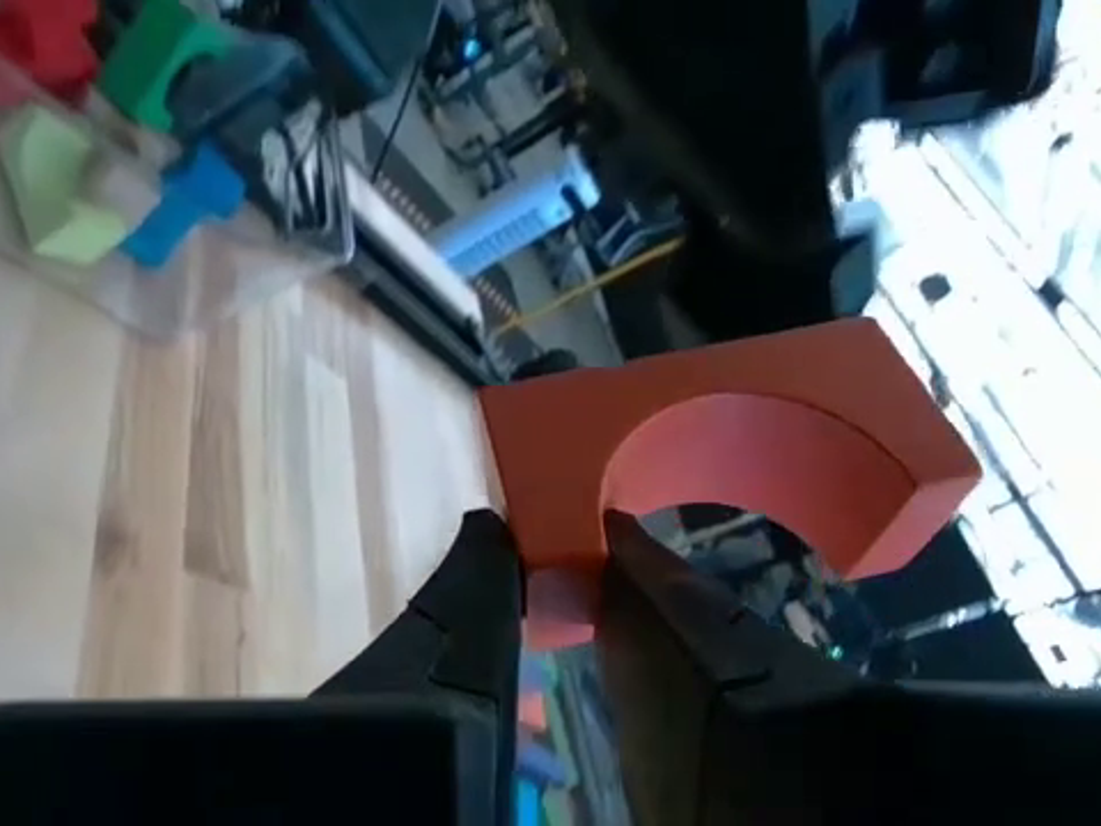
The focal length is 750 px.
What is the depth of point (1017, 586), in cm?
361.4
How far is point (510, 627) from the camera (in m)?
0.07
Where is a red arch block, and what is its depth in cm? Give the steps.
Pixel: (785, 425)
Opposite edges: (507, 514), (953, 429)
Apparent size = sqrt((953 - 507)^2 + (514 - 429)^2) = 454 px
Physical size: about 6.0 cm
Distance from the camera = focal length * physical size / apparent size = 750 * 6.0 / 454 = 9.9 cm
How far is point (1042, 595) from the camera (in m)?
3.55
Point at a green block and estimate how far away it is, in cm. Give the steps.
Pixel: (72, 228)
Opposite edges: (15, 203), (86, 173)
Apparent size = sqrt((86 - 15)^2 + (203 - 173)^2) = 77 px
Physical size: about 3.3 cm
Distance from the camera = focal length * physical size / apparent size = 750 * 3.3 / 77 = 32.1 cm
